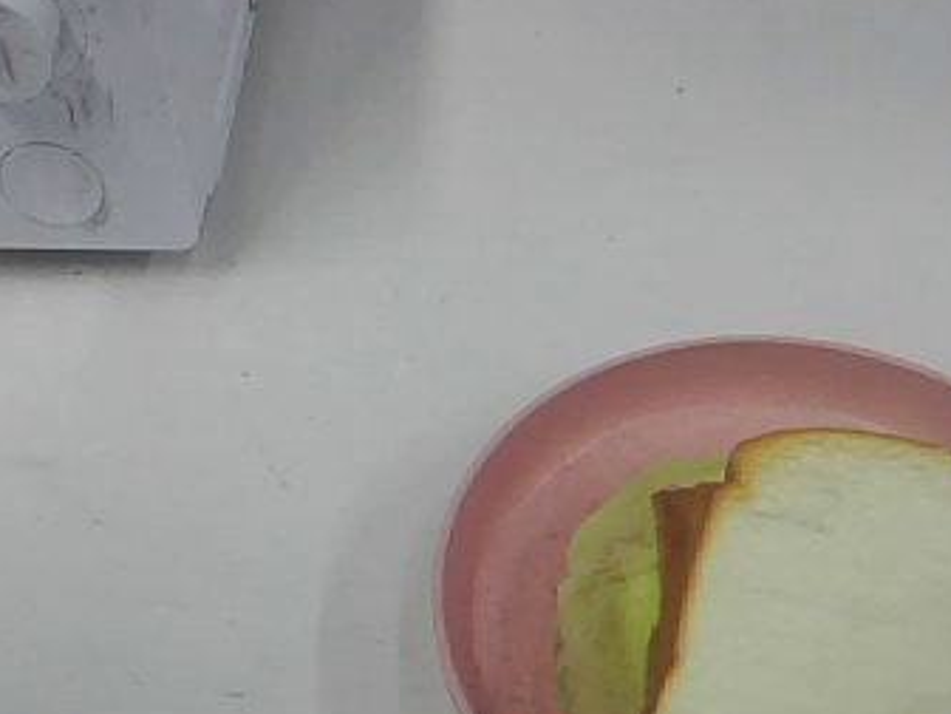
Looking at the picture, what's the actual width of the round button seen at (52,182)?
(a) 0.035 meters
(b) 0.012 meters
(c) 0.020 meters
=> a
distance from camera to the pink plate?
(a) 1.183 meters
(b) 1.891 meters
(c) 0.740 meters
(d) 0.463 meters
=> d
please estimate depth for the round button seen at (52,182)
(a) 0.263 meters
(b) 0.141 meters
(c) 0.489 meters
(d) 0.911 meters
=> c
